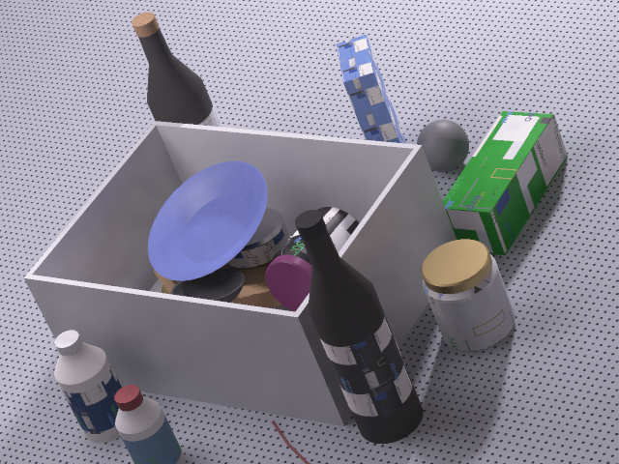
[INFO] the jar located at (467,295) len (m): 0.13
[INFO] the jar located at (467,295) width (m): 0.09
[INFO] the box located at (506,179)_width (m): 0.10
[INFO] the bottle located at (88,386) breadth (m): 0.06
